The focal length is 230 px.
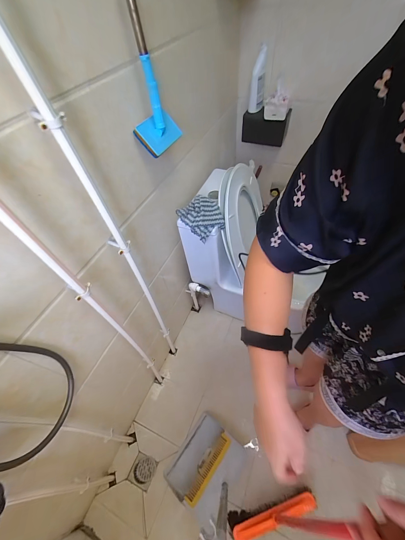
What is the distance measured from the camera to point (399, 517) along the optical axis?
238 mm

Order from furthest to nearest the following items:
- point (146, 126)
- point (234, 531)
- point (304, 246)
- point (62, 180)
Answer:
point (234, 531) > point (146, 126) > point (62, 180) > point (304, 246)

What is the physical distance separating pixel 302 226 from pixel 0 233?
0.467m

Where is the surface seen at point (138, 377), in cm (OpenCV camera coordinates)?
(-28.8, 48.8, 104.3)

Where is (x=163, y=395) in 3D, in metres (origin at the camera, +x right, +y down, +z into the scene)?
(-0.196, 0.631, 1.158)

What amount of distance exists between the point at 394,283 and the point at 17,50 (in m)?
0.532

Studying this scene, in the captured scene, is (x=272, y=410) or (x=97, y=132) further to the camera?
(x=97, y=132)

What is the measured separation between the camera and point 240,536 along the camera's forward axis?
2.545 feet

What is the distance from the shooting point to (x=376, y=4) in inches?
29.93

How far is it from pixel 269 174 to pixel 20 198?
3.859 feet

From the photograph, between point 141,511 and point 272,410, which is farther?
point 141,511

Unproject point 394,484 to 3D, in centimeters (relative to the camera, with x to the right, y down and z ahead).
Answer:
(75.7, 84.7, 90.8)

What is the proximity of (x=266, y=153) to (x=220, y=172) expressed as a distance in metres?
0.359

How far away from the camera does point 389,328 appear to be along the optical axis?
0.902ft

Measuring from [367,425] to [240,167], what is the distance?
32.27 inches

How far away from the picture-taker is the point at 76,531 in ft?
2.838

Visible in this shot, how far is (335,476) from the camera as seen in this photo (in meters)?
0.925

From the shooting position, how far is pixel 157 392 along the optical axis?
1175 mm

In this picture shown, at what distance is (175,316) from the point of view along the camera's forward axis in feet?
4.704

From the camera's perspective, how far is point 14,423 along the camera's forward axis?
0.475m

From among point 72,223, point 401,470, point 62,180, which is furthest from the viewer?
point 401,470

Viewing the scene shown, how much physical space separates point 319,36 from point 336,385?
3.803ft

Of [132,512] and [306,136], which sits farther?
[306,136]
